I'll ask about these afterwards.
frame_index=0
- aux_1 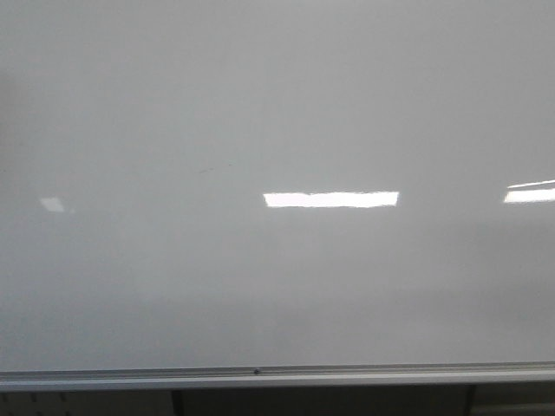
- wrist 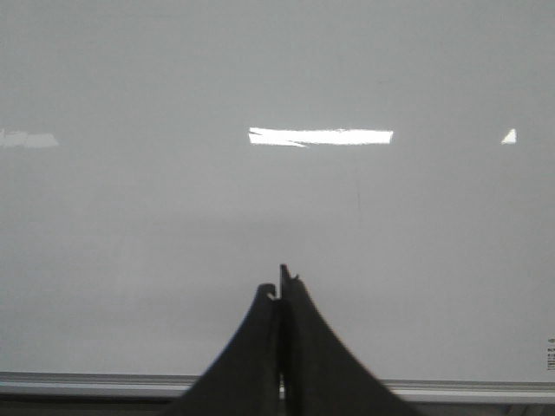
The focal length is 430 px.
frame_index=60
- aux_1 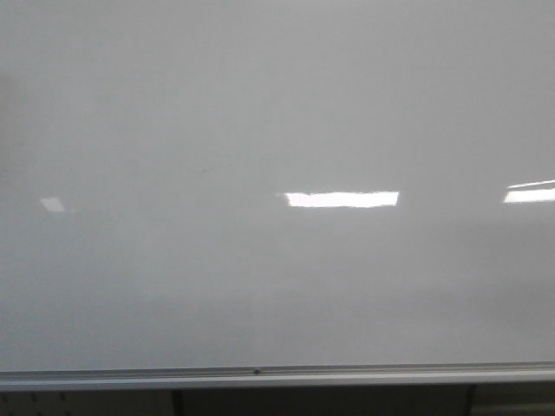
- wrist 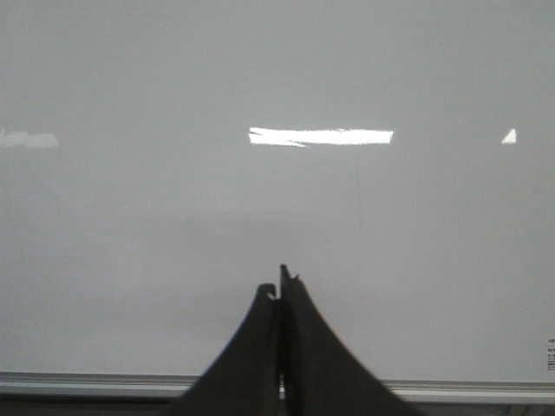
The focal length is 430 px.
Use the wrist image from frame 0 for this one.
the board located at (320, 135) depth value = 35.2 cm.
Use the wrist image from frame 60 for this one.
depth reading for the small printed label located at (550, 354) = 36.6 cm.
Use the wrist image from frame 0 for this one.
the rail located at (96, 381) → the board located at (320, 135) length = 28.6 cm.
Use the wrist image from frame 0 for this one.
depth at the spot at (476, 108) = 34.8 cm.
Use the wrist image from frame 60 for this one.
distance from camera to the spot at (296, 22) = 34.7 cm.
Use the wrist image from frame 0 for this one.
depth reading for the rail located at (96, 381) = 37.3 cm.
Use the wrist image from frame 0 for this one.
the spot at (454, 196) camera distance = 35.4 cm.
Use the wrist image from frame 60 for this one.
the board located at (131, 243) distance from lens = 36.5 cm.
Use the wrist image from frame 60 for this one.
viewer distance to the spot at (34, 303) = 37.2 cm.
